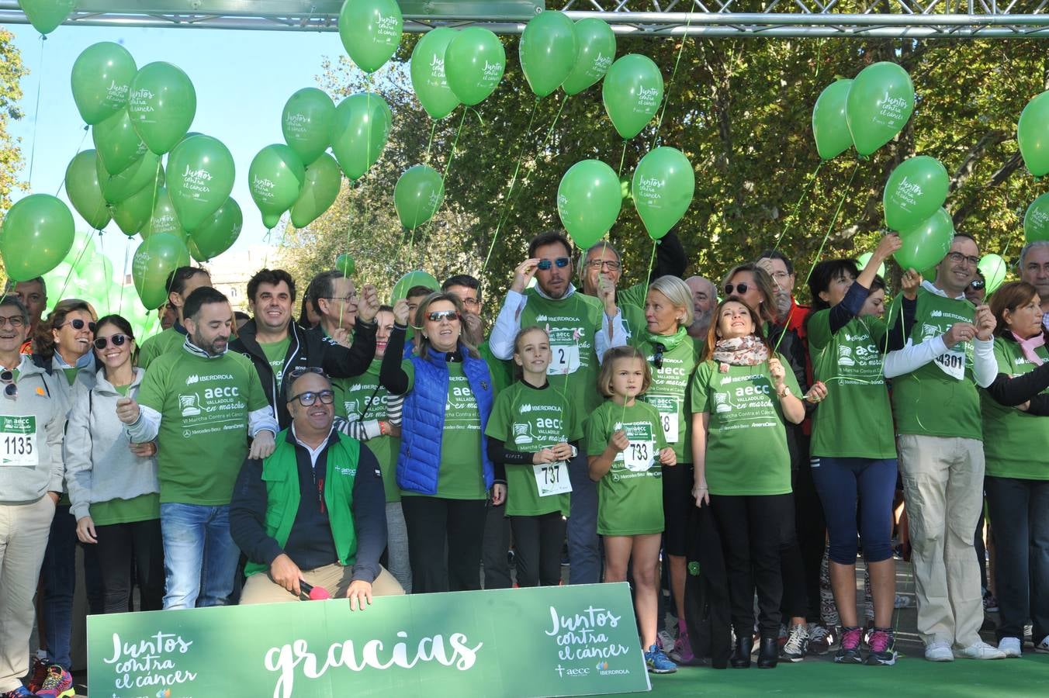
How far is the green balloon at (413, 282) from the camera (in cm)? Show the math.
Endpoints: (391, 295), (438, 282)
Physical size ≈ 31.6 cm
Size in pixels = √((438 − 391)² + (295 − 282)²) = 49 px
Focal length ≈ 1150 px
Depth = focal length × physical size / size in pixels = 1150 × 31.6 / 49 = 741.6 cm
